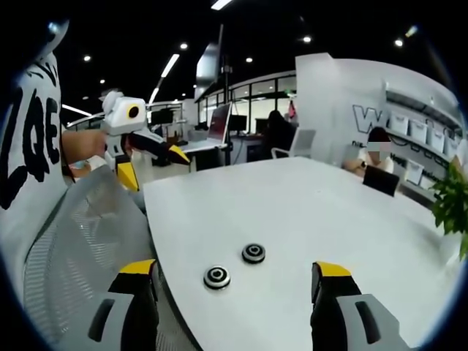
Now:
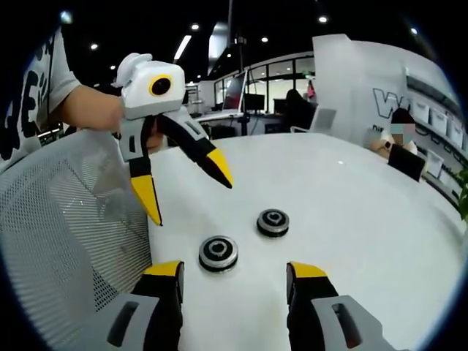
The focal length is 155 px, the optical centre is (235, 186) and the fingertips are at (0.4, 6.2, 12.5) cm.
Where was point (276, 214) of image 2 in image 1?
[255, 248]
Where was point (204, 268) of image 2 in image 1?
[208, 287]
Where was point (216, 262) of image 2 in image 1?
[216, 283]
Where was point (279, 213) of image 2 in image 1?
[258, 247]
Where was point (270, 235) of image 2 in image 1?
[252, 262]
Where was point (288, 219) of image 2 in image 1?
[264, 250]
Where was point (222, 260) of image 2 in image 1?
[220, 281]
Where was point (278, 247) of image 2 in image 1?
[258, 271]
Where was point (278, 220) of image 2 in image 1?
[257, 252]
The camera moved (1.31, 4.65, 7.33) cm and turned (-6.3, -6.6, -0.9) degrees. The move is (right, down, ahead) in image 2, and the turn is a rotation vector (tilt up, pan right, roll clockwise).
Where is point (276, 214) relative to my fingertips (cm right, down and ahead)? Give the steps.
Match in image 1: (255, 248)
Lens distortion: too large to triangulate
Depth by eye: about 20.1 cm
Right of the camera: about 5.4 cm
Down from the camera: about 3.8 cm
From the fingertips = (right, down, depth) - fingertips = (5.4, 3.8, 20.1) - (0.4, 6.2, 12.5) = (5.0, -2.4, 7.6) cm
If I closed now, would that point be between the fingertips? no
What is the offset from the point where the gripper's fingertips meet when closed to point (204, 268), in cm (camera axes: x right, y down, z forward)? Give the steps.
Match in image 1: (208, 287)
Lens distortion: too large to triangulate
Depth by eye: about 14.6 cm
Right of the camera: about -3.3 cm
Down from the camera: about 8.7 cm
From the fingertips = (right, down, depth) - fingertips = (-3.3, 8.7, 14.6) - (0.4, 6.2, 12.5) = (-3.7, 2.5, 2.1) cm
If I closed now, would that point be between the fingertips? no
